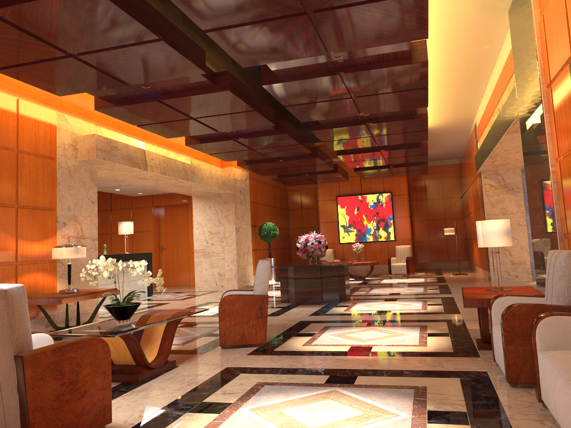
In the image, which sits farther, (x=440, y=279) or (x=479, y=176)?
(x=440, y=279)

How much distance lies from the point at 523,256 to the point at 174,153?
28.6 feet

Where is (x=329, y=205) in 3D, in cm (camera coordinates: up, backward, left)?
(-43, -1813, -163)

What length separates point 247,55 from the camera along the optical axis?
18.4 ft

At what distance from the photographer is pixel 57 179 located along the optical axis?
25.8ft

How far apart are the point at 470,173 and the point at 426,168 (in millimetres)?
1251

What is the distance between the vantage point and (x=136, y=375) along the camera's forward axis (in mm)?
4250

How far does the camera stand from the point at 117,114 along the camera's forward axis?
767 centimetres

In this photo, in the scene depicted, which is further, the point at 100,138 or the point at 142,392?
the point at 100,138

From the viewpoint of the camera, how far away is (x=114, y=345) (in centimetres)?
434

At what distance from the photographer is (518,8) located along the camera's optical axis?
6167mm

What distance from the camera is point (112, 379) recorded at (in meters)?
4.32

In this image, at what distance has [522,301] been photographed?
13.6 ft

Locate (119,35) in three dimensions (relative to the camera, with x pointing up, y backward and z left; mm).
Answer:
(1583, -4937, 1663)

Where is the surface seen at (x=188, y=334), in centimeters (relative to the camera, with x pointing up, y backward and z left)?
(-189, -668, 132)

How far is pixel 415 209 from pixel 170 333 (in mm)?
15873

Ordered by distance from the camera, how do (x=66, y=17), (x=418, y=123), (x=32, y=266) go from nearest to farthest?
(x=66, y=17), (x=32, y=266), (x=418, y=123)

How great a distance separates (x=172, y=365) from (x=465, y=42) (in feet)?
21.1

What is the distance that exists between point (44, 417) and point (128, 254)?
31.8ft

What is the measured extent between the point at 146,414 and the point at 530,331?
2.62 m

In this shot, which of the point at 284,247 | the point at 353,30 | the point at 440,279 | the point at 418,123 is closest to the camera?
the point at 353,30

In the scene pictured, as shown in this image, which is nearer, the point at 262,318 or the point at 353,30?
the point at 353,30

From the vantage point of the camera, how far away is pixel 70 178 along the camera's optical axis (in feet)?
26.8
